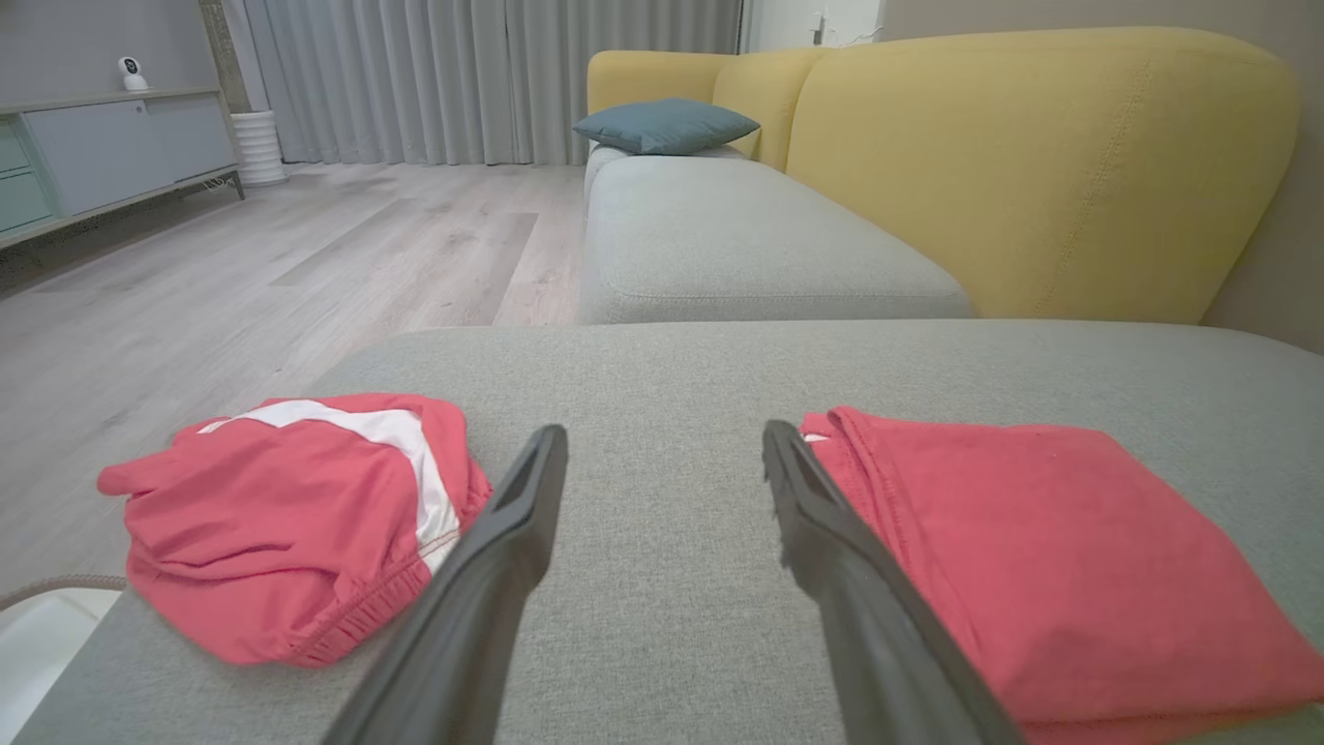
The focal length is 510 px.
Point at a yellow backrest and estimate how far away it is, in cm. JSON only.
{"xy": [1063, 156], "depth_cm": 62.2}
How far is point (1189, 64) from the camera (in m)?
0.533
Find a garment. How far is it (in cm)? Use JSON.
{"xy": [301, 508], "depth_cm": 25.9}
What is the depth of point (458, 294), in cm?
150.1
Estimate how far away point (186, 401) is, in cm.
99.0
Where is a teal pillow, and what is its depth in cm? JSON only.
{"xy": [673, 125], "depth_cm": 161.9}
